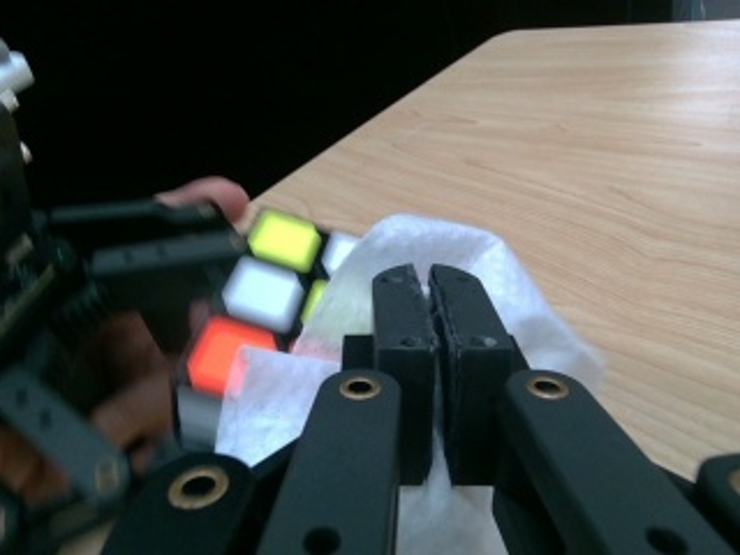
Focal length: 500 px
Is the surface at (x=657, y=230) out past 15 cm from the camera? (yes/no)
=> Yes.
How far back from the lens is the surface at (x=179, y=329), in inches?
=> 6.9 in.
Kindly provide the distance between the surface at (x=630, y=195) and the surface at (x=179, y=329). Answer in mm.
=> 253 mm.
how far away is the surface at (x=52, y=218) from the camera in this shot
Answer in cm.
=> 15.8 cm.
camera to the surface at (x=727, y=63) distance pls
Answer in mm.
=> 359 mm.
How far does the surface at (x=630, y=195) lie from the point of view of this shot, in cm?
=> 28.8 cm.
